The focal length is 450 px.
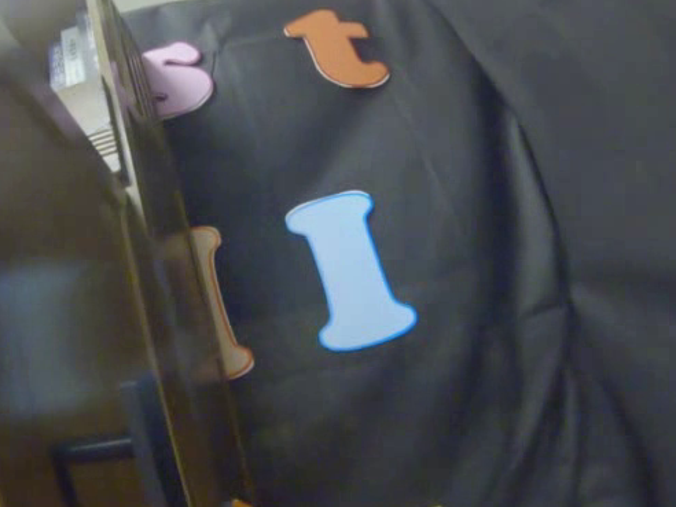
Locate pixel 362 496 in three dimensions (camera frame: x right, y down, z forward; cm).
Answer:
(7.2, 45.6, 64.9)

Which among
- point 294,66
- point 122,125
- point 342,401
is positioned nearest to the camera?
point 122,125

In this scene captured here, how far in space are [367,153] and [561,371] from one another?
62.3 centimetres

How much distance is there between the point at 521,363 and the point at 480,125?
0.55 m

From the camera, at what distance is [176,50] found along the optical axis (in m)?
0.86

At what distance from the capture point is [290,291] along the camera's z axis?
2.420ft

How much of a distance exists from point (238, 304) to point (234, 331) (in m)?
0.05

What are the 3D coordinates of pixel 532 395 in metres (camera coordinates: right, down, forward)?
(0.405, 0.280, 0.769)

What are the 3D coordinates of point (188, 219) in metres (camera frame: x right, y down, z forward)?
(-0.261, -0.074, 0.752)

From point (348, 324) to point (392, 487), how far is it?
0.33 meters

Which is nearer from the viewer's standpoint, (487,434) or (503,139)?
(487,434)

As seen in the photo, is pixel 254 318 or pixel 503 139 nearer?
pixel 254 318

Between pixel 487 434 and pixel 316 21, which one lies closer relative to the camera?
pixel 487 434

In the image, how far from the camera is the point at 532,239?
84.7cm

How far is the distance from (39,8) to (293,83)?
0.53m

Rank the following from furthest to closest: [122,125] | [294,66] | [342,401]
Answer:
1. [294,66]
2. [342,401]
3. [122,125]

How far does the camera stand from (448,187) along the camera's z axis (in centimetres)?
84.6

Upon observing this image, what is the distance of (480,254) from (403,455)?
42.9 cm

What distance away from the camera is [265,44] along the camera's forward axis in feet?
2.96

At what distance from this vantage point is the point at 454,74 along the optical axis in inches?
37.26

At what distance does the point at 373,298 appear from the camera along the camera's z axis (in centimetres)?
75.1

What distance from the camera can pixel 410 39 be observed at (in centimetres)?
98.1

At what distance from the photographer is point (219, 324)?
2.312ft
